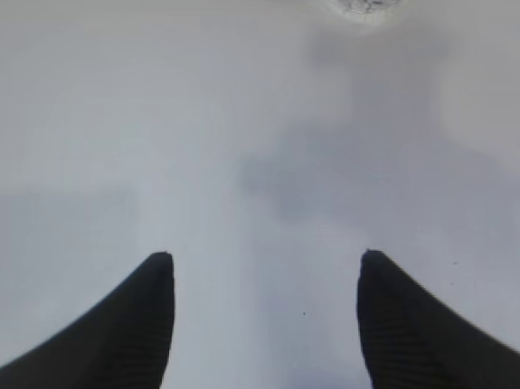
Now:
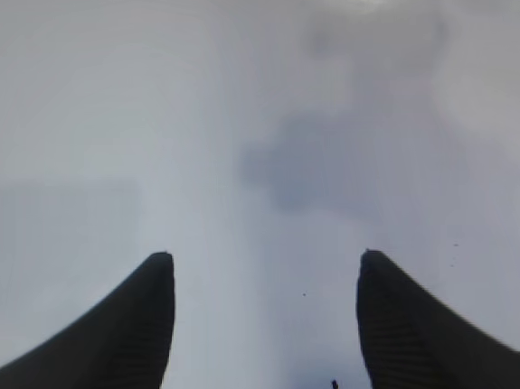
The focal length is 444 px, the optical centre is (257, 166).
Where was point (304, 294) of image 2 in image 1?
[302, 305]
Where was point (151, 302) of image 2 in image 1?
on the gripper
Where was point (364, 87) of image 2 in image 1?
[362, 105]
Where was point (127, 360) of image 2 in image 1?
on the gripper
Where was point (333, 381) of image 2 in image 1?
out of view
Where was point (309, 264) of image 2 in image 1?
[308, 276]
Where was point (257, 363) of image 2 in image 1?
[255, 373]
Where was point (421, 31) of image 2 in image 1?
[418, 51]
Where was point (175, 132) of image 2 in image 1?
[179, 146]
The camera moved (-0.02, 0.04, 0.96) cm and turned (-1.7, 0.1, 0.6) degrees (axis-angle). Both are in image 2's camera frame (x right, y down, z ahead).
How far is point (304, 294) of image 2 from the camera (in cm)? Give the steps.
In image 1: (302, 305)
Lens distortion: small
With the camera's turn undone = (302, 305) rotated by (1.7, -0.1, -0.6) degrees = (302, 290)
Parallax in y = 290 - 294 = -4 px, too small to triangulate
Depth by eye ~ 28.0 cm
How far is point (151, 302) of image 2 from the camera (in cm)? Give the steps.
In image 1: it moves with the camera, so can't triangulate
Depth by eye ~ 9.7 cm
